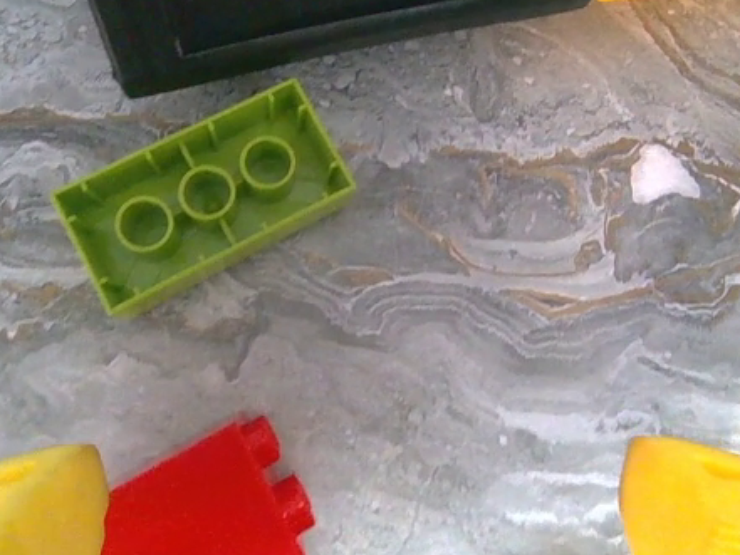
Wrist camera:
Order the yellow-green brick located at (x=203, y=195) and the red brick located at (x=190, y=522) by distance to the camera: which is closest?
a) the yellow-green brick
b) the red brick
b
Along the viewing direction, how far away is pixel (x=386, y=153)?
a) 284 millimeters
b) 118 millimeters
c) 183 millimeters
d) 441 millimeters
c
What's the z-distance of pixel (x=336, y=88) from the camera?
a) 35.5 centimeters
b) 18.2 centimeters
b
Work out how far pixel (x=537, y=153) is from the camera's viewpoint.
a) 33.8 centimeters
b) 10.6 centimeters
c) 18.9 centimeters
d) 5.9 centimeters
c
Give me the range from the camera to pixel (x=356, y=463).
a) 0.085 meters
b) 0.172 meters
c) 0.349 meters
b
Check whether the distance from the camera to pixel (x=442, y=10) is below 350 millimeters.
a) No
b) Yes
b
